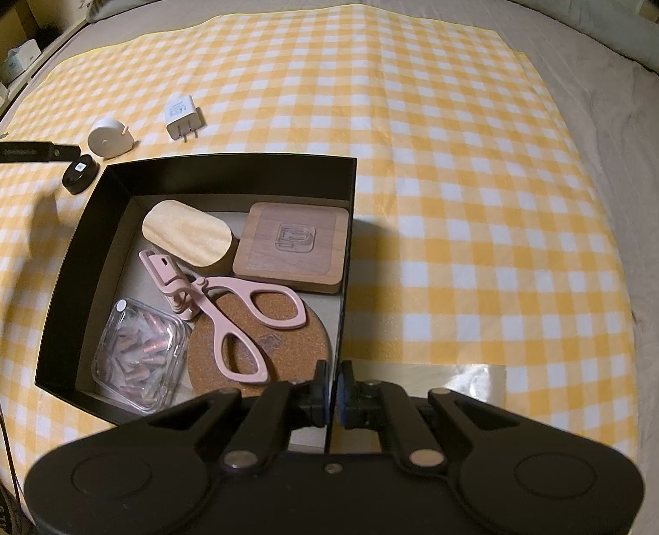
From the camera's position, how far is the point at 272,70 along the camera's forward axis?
1.108 ft

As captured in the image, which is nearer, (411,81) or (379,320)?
(379,320)

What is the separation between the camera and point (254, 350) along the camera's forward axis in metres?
0.19

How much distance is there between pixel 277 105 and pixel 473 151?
207mm

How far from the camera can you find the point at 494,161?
273mm

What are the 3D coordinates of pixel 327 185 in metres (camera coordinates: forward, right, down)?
(0.213, -0.002, -0.056)

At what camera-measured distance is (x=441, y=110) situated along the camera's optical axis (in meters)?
0.30

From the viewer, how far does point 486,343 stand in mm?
204

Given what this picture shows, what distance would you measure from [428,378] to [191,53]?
0.53 meters

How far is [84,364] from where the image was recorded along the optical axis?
0.600 feet

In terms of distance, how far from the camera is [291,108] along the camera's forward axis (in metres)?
0.30

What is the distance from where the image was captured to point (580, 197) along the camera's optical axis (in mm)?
251

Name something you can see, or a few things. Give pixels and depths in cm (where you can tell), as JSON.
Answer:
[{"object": "adapter", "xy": [182, 115], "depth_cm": 28.2}, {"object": "wooden oval block", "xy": [187, 237], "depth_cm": 21.6}, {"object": "tin", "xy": [79, 174], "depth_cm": 27.0}, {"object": "square wooden coaster", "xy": [293, 247], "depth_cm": 21.6}, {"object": "black box", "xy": [346, 267]}, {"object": "tape measure", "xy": [108, 139], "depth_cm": 27.6}]

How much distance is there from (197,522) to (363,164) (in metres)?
0.27

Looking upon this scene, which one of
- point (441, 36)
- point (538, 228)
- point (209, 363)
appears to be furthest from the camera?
point (441, 36)

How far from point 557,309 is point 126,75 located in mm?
661

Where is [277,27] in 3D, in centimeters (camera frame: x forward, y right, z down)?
(39.1, -8.4, -38.1)

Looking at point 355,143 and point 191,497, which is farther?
point 355,143
